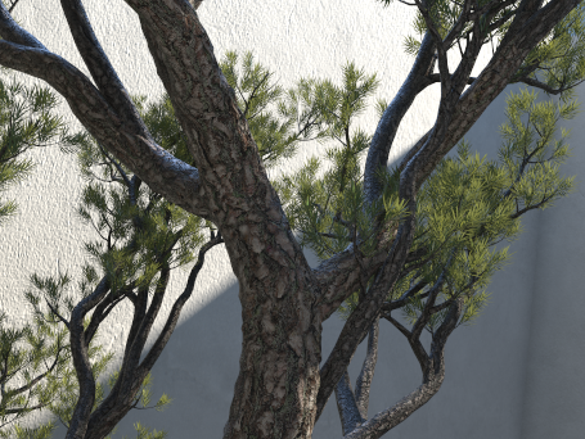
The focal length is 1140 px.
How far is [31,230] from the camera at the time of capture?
3343 millimetres

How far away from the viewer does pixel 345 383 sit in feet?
6.91

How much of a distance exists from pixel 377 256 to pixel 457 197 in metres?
0.24

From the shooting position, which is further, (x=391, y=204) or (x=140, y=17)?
(x=391, y=204)

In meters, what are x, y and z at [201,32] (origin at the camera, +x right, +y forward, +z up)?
(-0.12, 1.59, 0.25)

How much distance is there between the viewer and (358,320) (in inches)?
67.5

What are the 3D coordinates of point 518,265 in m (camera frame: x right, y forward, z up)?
(0.96, 4.82, -0.19)

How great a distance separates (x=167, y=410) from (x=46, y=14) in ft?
4.11

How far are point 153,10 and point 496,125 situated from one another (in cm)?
340

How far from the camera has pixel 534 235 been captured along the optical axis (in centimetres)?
490

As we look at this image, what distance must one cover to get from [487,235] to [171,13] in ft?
3.20

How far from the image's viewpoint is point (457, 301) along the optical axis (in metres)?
2.20

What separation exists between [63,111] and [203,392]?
99 cm

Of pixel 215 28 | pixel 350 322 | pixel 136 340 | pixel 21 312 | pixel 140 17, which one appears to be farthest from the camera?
pixel 215 28

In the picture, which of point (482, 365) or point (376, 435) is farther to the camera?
point (482, 365)

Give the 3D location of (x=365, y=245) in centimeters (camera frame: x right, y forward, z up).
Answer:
(11, 177, -4)

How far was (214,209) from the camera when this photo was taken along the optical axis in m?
1.74

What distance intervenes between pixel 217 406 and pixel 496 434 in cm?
147

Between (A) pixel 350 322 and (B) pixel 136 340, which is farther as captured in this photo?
(B) pixel 136 340

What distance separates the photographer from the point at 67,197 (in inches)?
135

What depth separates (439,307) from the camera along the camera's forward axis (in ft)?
6.88

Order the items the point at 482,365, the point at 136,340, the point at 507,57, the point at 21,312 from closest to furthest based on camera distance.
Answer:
the point at 507,57
the point at 136,340
the point at 21,312
the point at 482,365

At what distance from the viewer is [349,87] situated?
96.2 inches
